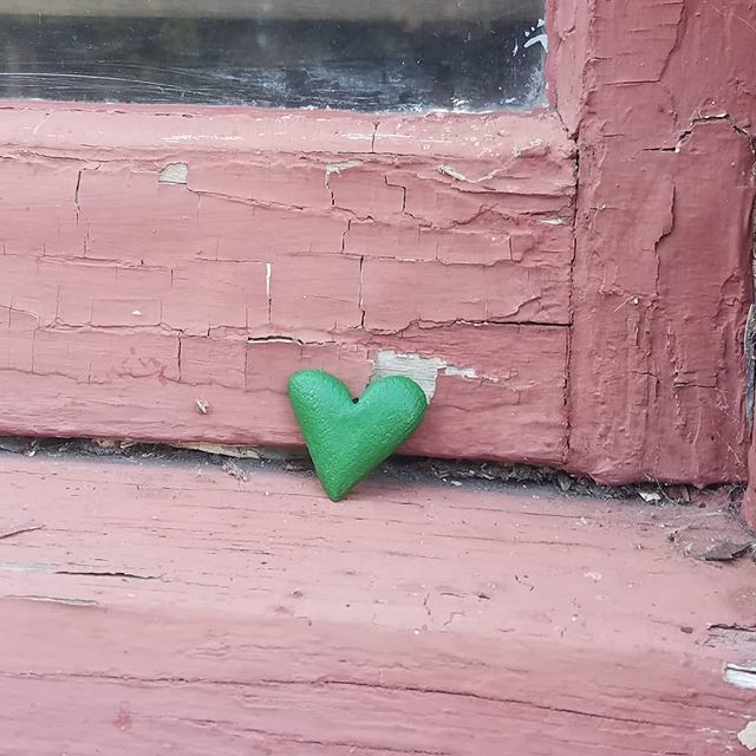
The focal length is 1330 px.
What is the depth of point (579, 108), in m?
0.382
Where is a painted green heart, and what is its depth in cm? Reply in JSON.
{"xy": [353, 424], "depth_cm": 38.8}
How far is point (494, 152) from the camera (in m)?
0.388
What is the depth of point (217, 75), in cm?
41.4
